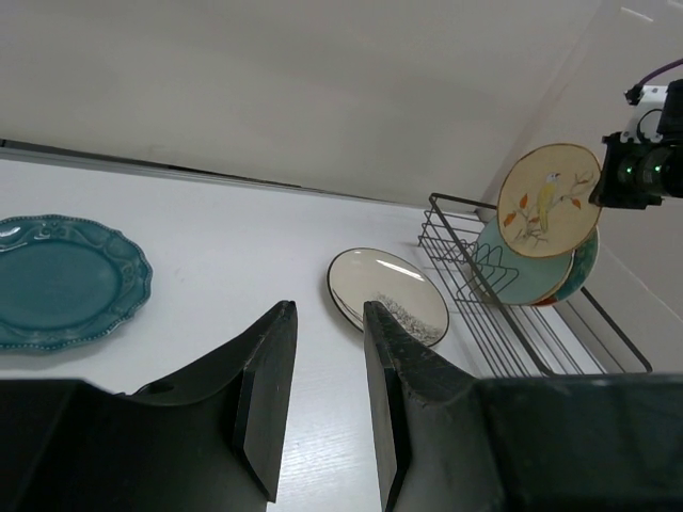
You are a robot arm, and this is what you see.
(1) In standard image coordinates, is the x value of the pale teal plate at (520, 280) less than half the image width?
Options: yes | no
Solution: no
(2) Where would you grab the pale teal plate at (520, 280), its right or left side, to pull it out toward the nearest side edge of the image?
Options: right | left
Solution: right
